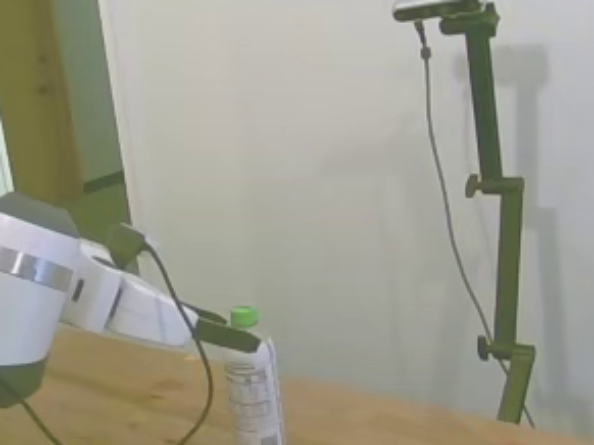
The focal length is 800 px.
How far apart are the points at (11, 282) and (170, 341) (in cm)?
17.0
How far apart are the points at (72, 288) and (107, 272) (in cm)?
4.9
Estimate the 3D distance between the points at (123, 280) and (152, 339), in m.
0.061
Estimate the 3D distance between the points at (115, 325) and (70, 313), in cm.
4.9
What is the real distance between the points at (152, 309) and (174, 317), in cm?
2.3
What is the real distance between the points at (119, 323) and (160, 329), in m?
0.038
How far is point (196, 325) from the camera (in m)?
0.795
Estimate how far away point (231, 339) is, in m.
0.820
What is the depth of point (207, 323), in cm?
80.0
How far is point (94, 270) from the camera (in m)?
0.746
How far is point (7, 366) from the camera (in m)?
0.647
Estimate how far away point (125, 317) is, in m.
0.736
